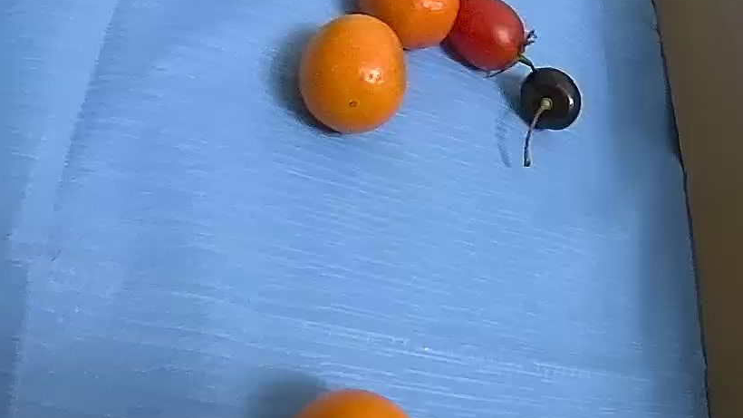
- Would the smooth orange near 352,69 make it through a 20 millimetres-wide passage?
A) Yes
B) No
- B)
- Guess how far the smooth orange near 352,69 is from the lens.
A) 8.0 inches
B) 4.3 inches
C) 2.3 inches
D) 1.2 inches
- A)
